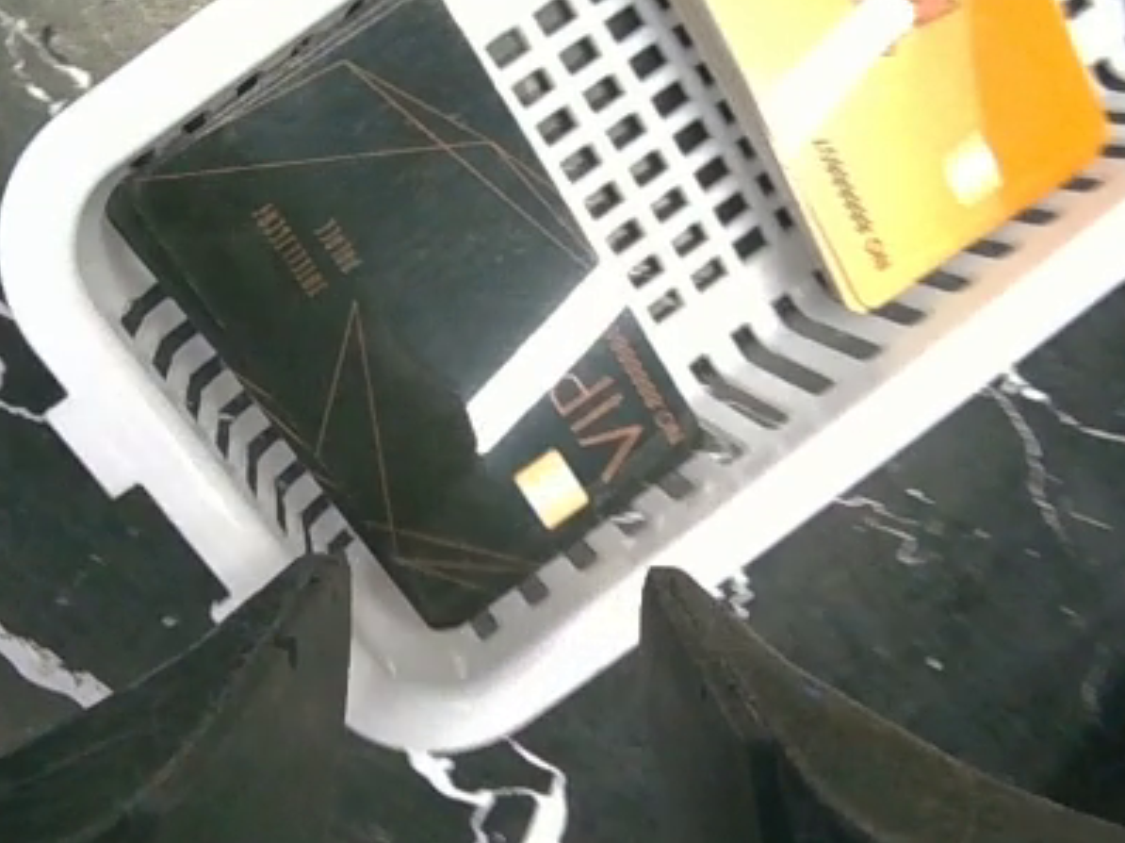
The length of the dark card at 349,224 is about 3.3 in.
The dark card at 349,224 is roughly 2.2 in across.
The dark card at 349,224 sits 7.2 in from the camera.
